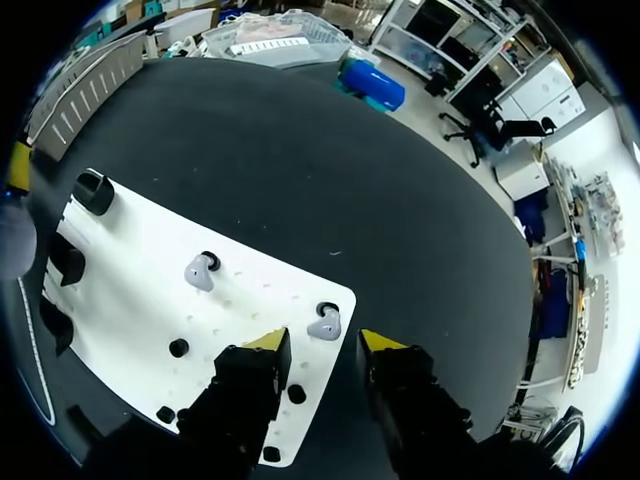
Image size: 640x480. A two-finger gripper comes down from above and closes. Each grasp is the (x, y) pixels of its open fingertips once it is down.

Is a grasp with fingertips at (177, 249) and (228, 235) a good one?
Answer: No

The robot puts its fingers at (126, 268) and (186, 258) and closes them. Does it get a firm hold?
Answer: No

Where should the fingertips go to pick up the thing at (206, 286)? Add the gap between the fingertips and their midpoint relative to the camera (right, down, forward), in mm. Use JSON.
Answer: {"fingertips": [[181, 283], [235, 272]], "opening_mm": 36, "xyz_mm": [-70, 16, 112]}

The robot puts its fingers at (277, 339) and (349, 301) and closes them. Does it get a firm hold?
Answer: Yes

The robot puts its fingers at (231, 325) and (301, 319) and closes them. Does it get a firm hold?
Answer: No

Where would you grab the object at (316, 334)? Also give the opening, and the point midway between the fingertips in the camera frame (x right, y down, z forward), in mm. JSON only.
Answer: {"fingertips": [[303, 349], [326, 291]], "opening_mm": 40, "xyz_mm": [-6, 43, 124]}

